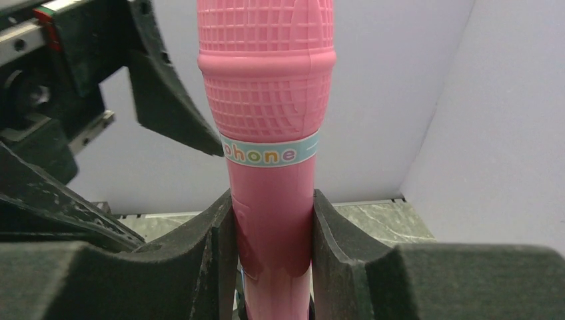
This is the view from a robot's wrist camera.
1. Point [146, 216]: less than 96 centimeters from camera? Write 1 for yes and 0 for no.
1
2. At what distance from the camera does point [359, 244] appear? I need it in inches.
Approx. 3.1 inches.
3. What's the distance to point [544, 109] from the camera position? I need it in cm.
Approx. 40.7 centimeters.
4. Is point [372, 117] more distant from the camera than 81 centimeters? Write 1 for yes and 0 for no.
0
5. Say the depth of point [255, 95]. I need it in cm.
Approx. 8.6 centimeters.
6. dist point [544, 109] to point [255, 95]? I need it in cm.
Approx. 49.5 centimeters.
